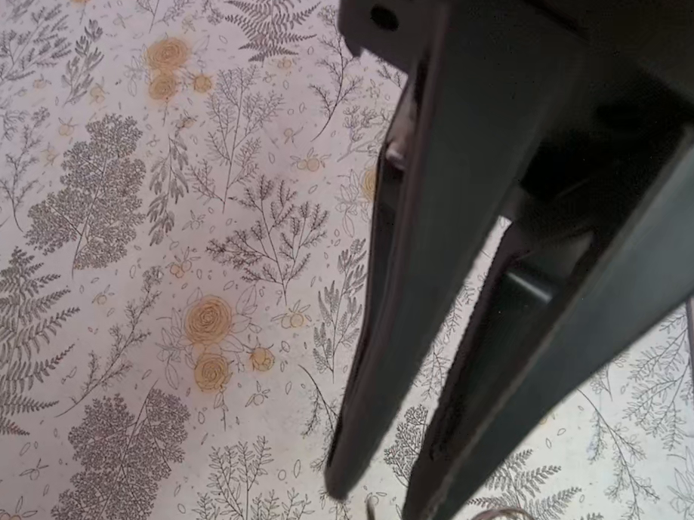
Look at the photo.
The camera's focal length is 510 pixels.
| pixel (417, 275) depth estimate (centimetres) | 8.0 |
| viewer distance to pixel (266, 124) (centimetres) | 49.2 |
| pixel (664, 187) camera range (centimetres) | 7.5 |
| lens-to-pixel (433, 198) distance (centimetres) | 7.7 |
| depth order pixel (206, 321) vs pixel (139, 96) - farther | pixel (139, 96) |
